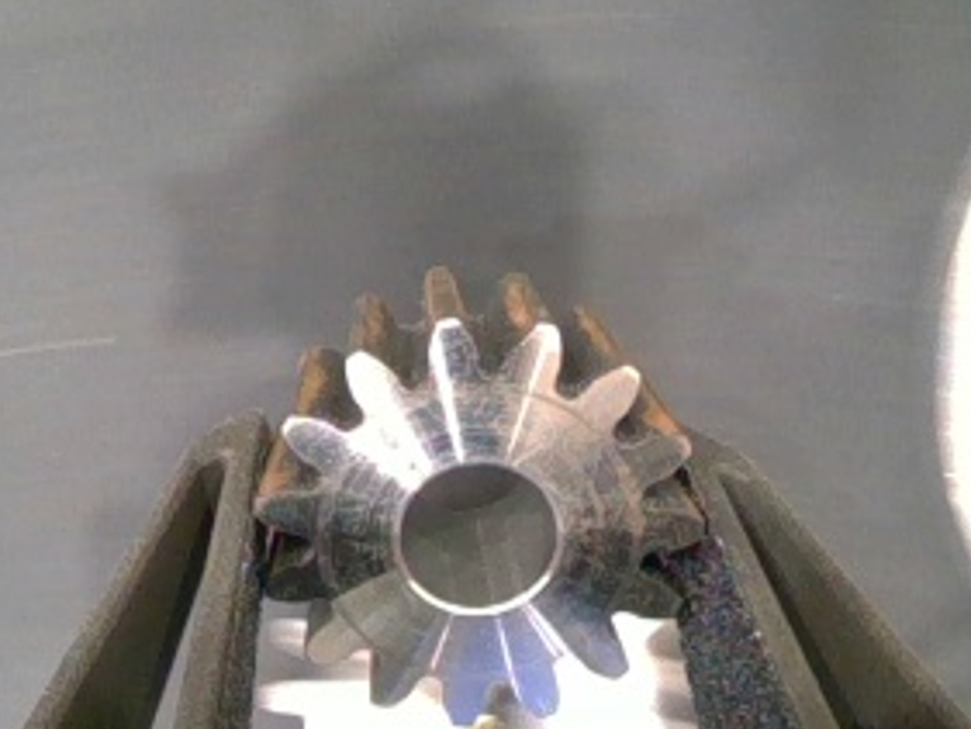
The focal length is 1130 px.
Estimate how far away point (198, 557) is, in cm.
10.3
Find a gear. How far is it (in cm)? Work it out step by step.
Position in the image: (482, 519)
Edges: (373, 657), (563, 372)
Size in the image = sqrt((563 - 373)^2 + (657 - 372)^2) = 343 px
True size ≈ 3.3 cm
Depth = focal length * true size / size in the image = 1130 * 3.3 / 343 = 10.9 cm
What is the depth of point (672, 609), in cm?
11.1
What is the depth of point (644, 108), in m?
0.16
